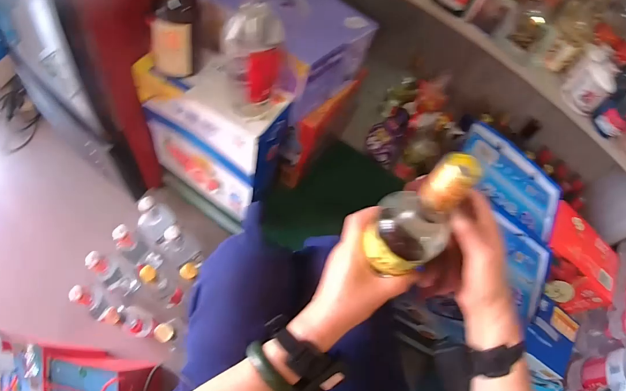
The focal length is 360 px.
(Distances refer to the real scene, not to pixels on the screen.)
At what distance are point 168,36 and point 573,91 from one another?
0.653 meters

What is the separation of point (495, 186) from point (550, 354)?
37.2cm

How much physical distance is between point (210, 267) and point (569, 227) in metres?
0.617

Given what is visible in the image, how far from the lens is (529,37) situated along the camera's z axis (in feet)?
1.515

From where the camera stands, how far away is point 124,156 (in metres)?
0.675

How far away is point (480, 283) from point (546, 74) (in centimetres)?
43.8

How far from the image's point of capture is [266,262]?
17.26 inches

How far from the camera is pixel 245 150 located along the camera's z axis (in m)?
0.526

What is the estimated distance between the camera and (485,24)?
49.7 cm

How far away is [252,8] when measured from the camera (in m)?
0.368

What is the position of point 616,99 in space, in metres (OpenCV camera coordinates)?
(0.520, -0.162, 0.424)

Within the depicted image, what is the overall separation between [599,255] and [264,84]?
2.202ft

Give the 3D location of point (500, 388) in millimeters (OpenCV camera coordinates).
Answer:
(195, 208, 297)

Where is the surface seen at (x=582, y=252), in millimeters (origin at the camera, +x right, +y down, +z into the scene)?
(497, 110, 510)

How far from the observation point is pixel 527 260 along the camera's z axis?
50.6 cm

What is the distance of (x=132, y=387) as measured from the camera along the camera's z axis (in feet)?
1.453

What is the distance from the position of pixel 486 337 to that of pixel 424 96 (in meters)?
0.692

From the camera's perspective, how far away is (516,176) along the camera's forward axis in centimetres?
58.9
